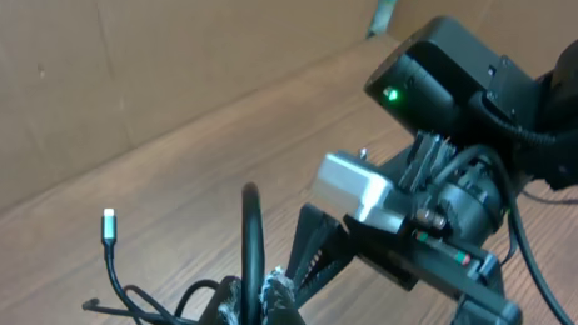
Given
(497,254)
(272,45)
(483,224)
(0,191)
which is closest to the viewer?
(483,224)

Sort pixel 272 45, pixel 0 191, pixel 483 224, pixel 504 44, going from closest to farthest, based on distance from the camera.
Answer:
pixel 483 224
pixel 0 191
pixel 272 45
pixel 504 44

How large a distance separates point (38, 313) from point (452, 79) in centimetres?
60.4

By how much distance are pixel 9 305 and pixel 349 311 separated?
1.615 feet

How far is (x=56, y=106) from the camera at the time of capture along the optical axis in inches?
23.41

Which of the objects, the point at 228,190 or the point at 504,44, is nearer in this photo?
the point at 228,190

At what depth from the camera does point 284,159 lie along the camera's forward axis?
0.788m

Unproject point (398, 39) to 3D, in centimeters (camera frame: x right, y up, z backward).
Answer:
(28.8, 32.8, -109.6)

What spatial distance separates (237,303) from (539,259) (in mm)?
785

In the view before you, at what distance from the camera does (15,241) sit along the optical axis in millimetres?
610

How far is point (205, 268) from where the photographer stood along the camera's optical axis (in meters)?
0.628

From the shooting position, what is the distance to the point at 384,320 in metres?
0.616

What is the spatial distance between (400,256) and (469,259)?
0.119 ft

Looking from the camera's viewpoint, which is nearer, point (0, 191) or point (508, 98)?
point (508, 98)

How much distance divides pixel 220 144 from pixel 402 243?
0.587 meters

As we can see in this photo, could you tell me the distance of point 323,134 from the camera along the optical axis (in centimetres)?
84.3

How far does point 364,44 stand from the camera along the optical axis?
1.068 metres

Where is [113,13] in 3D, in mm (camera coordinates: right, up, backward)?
(-254, 216, -562)

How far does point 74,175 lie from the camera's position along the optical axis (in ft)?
2.299

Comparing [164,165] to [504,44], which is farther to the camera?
[504,44]

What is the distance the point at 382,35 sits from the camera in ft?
3.640

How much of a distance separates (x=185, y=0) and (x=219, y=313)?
0.645 m

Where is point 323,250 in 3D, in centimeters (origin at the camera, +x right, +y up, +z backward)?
(2.4, -6.3, -29.3)
